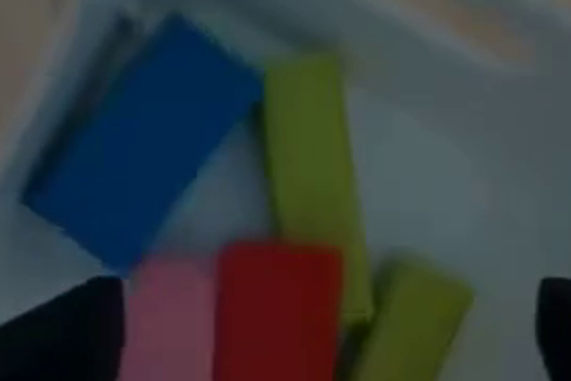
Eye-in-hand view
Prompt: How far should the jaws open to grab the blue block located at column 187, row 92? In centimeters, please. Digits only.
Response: 3

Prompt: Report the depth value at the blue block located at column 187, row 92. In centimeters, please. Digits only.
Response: 17

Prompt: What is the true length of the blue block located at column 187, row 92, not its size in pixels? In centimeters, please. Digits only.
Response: 6

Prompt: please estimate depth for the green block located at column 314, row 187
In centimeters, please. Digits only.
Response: 19

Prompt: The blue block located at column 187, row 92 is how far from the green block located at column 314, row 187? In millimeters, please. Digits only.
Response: 46

